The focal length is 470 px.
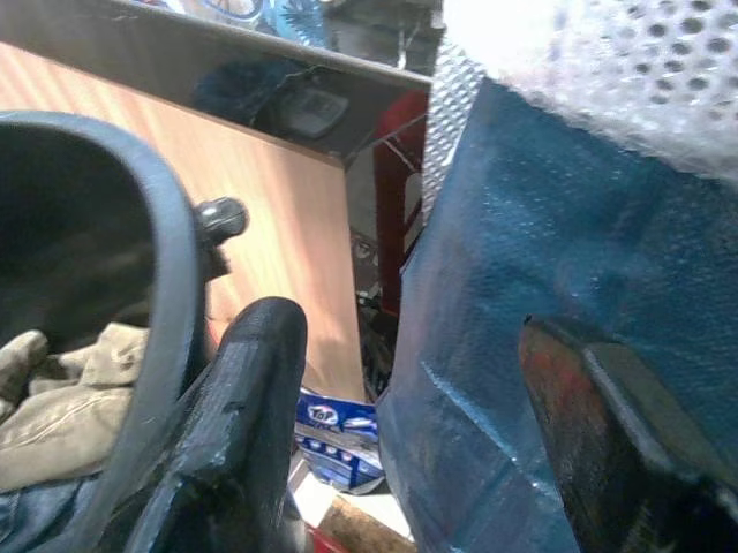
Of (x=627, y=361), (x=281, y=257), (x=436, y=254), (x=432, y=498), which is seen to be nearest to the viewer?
(x=627, y=361)

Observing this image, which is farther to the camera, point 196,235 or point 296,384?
point 196,235

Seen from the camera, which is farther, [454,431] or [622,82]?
[454,431]

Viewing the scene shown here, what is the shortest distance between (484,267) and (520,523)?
20.2 centimetres

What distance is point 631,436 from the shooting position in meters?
0.061

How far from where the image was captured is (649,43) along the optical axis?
0.427ft

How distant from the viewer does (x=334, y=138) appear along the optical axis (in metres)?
0.411

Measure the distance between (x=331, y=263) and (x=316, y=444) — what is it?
385 millimetres

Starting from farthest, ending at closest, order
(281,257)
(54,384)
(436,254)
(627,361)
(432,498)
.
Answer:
(281,257)
(432,498)
(436,254)
(54,384)
(627,361)

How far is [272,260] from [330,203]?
7.60 inches

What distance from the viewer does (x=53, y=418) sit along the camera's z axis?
0.210 meters

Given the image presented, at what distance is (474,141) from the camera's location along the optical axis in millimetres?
224

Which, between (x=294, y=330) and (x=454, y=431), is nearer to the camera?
(x=294, y=330)

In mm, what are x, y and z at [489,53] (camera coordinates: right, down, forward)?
(45, -86, 181)

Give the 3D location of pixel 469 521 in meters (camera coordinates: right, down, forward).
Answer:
(0.081, 0.208, 0.388)

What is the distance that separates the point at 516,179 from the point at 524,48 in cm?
6.1

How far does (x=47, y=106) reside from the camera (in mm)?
653

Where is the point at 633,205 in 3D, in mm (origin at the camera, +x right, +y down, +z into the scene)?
(95, -25, 169)

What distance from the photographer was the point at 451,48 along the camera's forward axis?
21.9 cm

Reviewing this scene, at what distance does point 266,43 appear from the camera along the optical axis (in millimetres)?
362

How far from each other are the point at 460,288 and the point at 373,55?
0.174 meters

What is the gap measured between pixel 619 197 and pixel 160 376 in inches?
6.37

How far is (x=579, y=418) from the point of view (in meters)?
0.075
